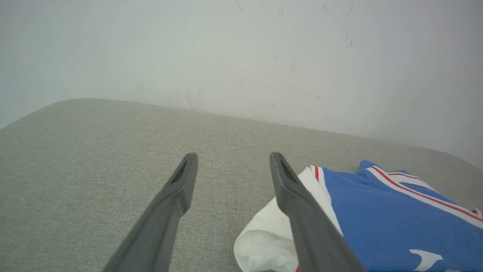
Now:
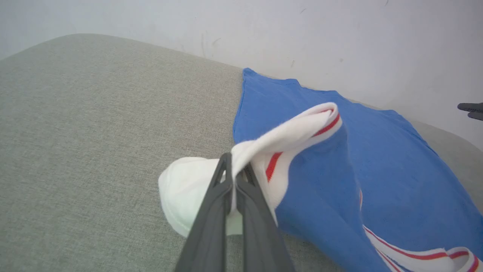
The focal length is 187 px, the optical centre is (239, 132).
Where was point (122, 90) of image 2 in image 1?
[104, 158]
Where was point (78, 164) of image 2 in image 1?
[56, 249]
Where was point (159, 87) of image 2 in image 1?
[142, 151]
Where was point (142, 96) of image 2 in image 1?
[124, 164]
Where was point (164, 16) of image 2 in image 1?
[150, 75]
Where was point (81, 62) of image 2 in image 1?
[67, 132]
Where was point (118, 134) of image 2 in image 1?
[97, 210]
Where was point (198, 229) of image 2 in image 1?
on the gripper
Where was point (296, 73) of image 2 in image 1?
[279, 113]
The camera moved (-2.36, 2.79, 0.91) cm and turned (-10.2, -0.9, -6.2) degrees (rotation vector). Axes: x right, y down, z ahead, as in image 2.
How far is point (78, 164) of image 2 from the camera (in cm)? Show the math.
In image 1: (56, 249)
Lens distortion: too large to triangulate
Depth by eye: about 16.6 cm
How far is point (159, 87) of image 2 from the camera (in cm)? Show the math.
In image 1: (142, 151)
Lens distortion: small
Without the rotation = (142, 151) rotated by (10.2, 0.9, 6.2) degrees = (146, 107)
Shift in y = 107 - 87 = 20 px
Pixels from centre = 107 - 132 = -25 px
Depth = (focal length * move down - pixels from centre * move ahead) / shift = (187 * 2.79 - (-25) * 0.91) / 20 = (521.73 - (-22.75)) / 20 = 544.48 / 20 = 27.2 cm
